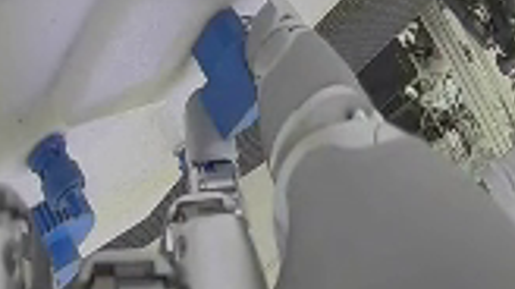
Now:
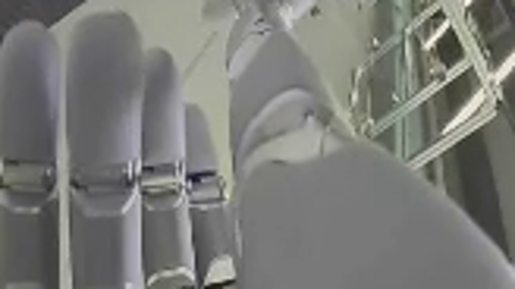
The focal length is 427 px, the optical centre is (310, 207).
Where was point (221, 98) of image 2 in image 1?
out of view
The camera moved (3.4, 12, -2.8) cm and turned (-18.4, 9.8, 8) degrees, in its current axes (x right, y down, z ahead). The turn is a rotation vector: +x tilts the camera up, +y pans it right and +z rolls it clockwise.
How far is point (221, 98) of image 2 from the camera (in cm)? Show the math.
Match in image 1: out of view, so can't triangulate
Depth ≈ 142.6 cm
